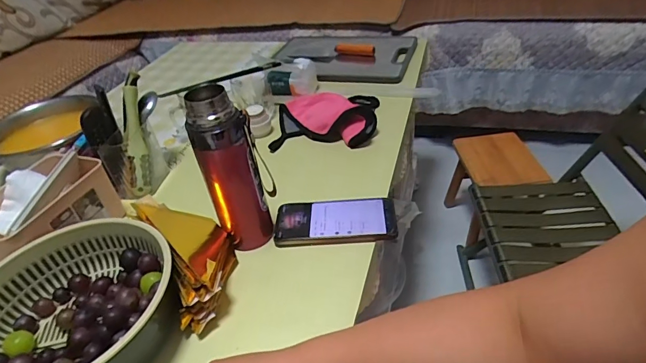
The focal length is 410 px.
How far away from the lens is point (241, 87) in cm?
83.7

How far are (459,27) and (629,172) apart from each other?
0.695 meters

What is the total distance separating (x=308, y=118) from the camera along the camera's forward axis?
31.37 inches

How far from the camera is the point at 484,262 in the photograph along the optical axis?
108.0 cm

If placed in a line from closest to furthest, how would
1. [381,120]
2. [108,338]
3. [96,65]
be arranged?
[108,338] < [381,120] < [96,65]

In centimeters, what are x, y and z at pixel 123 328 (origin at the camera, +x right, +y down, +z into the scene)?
(-21.8, 16.1, 44.5)

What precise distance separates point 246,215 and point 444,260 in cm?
84.9

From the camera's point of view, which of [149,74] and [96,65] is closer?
[149,74]

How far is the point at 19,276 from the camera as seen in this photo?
48.8 cm

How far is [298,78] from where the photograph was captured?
31.98 inches

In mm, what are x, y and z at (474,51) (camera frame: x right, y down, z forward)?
(494, -424, 1329)

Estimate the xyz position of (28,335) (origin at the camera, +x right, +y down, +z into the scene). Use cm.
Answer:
(-32.9, 17.2, 45.4)

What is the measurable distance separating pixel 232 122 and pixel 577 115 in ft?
4.381

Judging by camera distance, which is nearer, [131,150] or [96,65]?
[131,150]

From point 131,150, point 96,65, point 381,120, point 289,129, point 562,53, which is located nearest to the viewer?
point 131,150

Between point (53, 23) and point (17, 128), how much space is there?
1.386 metres

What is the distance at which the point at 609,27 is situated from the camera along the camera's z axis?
1.184 meters

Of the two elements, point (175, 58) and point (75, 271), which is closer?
point (75, 271)

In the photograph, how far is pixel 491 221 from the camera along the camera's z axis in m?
0.845

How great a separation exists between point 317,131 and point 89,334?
1.502 feet

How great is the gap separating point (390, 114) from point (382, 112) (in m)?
0.022

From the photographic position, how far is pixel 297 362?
33.2 centimetres

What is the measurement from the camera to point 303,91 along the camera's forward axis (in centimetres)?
82.3
